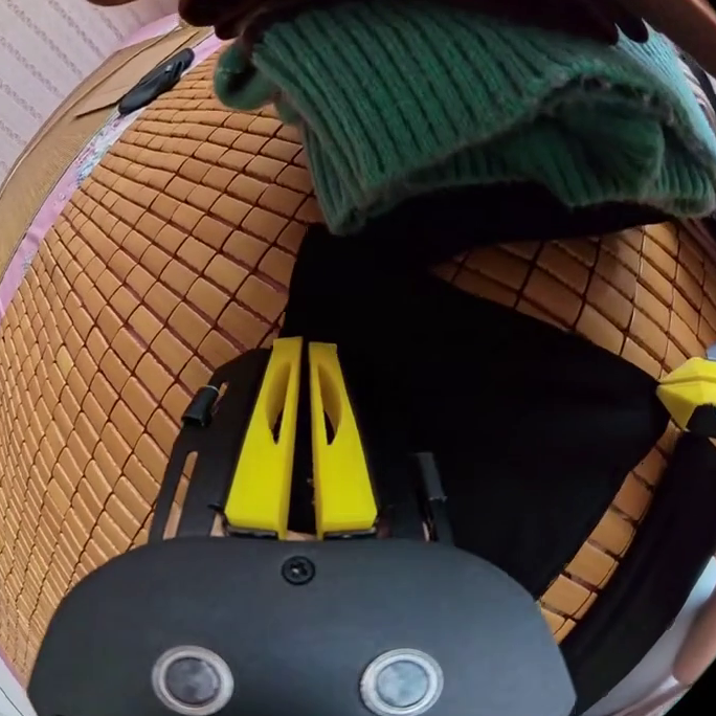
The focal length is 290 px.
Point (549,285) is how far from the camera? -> I'd estimate 0.173 m.
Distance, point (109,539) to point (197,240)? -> roughly 0.286 m
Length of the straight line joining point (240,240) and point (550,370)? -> Best guess: 0.233 m.
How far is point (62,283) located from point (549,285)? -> Roughly 0.492 m in a straight line.
